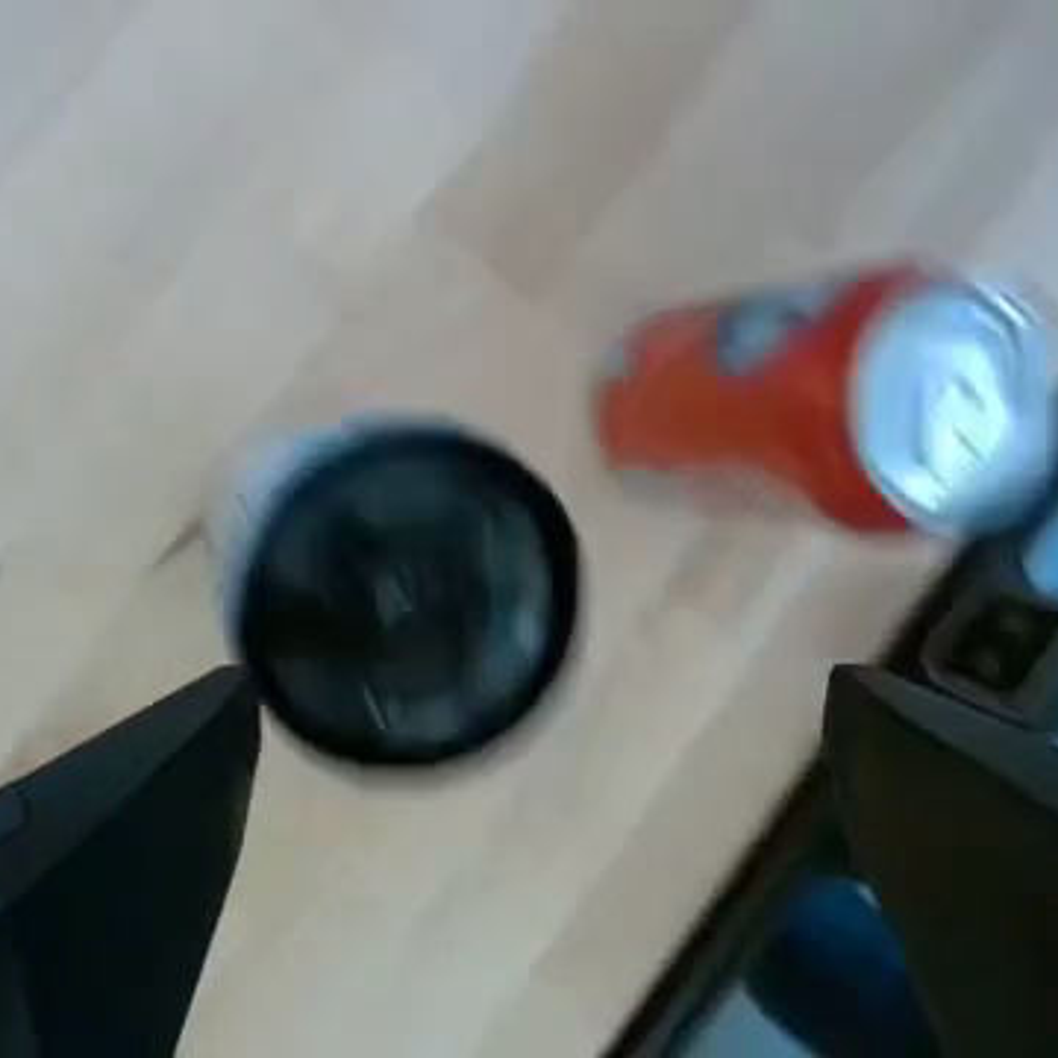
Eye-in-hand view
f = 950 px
I'd like to know the width of the can at 841,398. Tell me briefly. -> Width-wise, the can at 841,398 comes in at 2.1 inches.
How long is the can at 841,398 please? Answer in a sentence. -> Based on the photo, the length of the can at 841,398 is estimated at 5.1 inches.
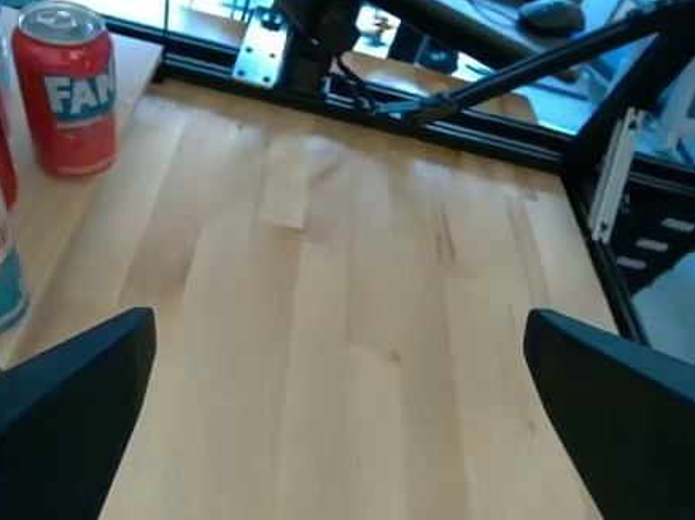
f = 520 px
I'd like to know the width of the red can at 61,43. Tell me briefly. -> Width-wise, the red can at 61,43 comes in at 2.5 inches.
How long is the red can at 61,43 please? Answer in a sentence. -> Based on the photo, the length of the red can at 61,43 is estimated at 4.8 inches.
